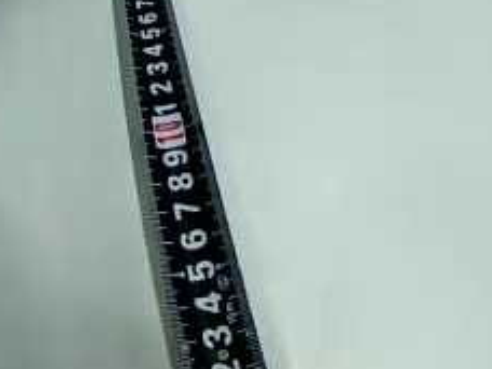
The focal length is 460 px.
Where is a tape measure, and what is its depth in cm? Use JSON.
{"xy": [208, 322], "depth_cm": 12.9}
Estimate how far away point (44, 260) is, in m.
0.152
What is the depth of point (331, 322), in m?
0.138
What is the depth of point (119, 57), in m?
0.185
